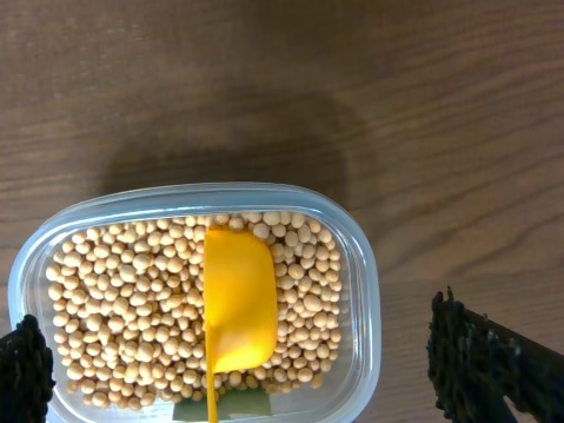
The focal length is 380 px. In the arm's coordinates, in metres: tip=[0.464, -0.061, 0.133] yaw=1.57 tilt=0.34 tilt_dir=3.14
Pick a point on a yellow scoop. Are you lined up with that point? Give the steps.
Yellow scoop: pixel (239, 275)
Spot straight below the gripper: (227, 276)
Error right in the image: about 0.005 m
Error up in the image: about 0.000 m
Image right, in the arm's axes = (cos(yaw), sin(yaw)) = (cos(1.57), sin(1.57)) = (0.001, 1.000)
Image up, in the arm's axes = (-sin(yaw), cos(yaw)) = (-1.000, 0.001)
Move = error right * image right + error up * image up = 0.005 * (0.001, 1.000) + 0.000 * (-1.000, 0.001) = (0.000, 0.005) m
Target = tip + move = (0.464, -0.061) + (0.000, 0.005) = (0.464, -0.056) m
Length of the move = sqrt(0.000^2 + 0.005^2) = 0.005 m
Lined up (within 0.02 m)? 0.005 < 0.02, so yes
